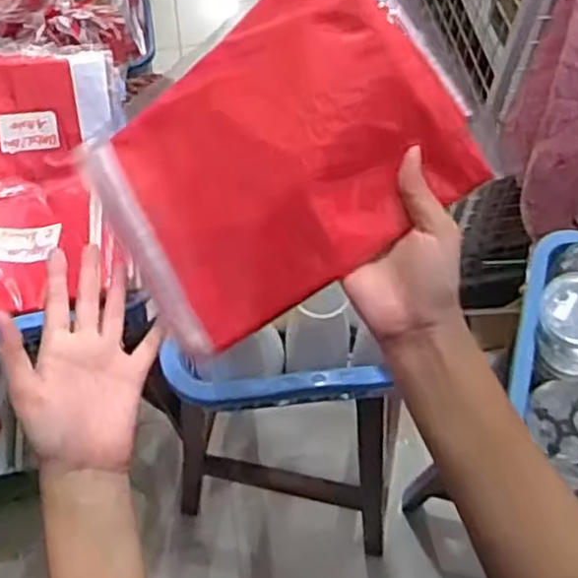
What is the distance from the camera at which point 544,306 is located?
32.67 inches

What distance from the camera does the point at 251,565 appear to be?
4.869 feet

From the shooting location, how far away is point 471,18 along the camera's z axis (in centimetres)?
132.7

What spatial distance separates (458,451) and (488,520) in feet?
0.157

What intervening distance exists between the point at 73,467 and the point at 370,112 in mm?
288

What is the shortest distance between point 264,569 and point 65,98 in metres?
1.021

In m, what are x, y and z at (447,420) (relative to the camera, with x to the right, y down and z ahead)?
(0.099, 0.082, 0.446)

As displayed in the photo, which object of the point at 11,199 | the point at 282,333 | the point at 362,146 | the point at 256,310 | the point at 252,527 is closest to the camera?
the point at 362,146

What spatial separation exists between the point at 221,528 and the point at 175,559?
0.359 ft

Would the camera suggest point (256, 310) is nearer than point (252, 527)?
Yes

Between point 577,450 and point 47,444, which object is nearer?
point 47,444

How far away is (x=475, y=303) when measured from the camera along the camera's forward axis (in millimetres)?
1653

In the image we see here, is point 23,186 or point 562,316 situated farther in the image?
point 23,186

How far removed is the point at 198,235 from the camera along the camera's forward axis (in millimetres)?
489

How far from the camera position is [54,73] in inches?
37.43

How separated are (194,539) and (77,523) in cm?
112.5

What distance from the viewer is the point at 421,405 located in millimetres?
448

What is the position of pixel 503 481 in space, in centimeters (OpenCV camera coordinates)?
(13.3, 11.9, 44.4)

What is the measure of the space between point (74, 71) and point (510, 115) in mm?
693

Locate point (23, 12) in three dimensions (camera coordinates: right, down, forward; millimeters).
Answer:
(-497, -517, 1288)

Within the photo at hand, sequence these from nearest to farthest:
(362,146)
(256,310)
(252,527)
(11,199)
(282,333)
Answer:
(362,146) < (256,310) < (282,333) < (11,199) < (252,527)

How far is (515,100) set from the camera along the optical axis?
1127 mm

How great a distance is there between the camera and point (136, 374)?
1.638ft
